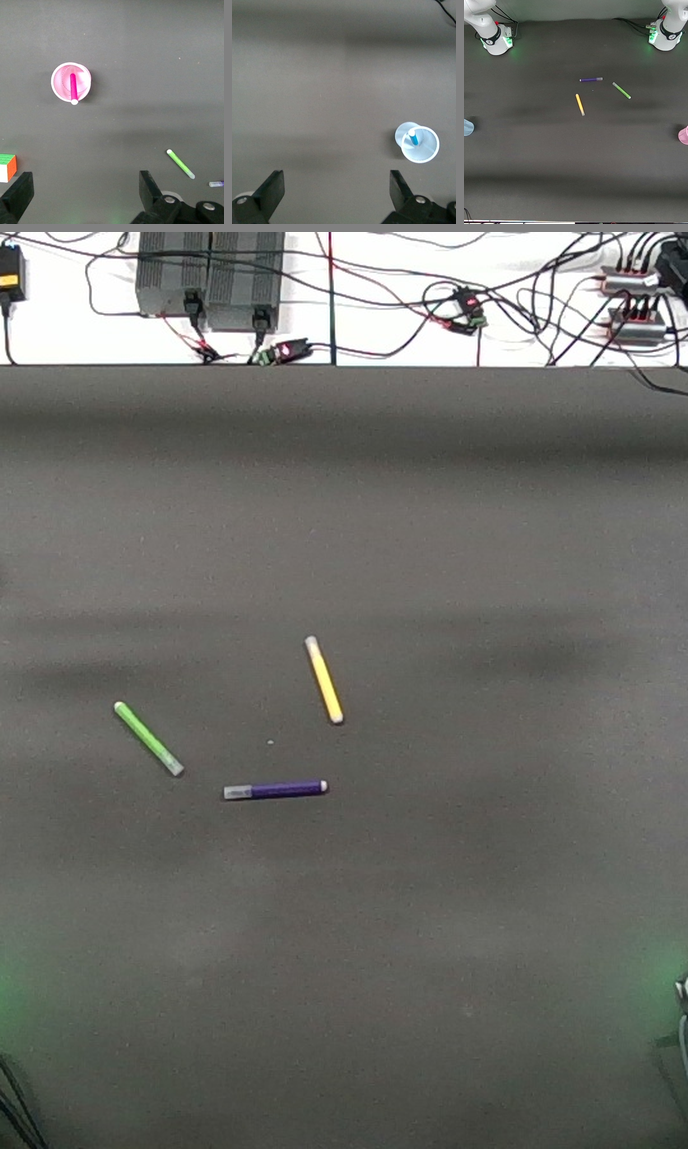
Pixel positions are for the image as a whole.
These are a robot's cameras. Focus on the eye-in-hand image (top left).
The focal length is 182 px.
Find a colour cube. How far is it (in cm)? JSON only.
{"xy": [2, 167], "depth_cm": 51.9}
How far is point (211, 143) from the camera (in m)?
0.560
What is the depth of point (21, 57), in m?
0.492
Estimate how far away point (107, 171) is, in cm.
58.7
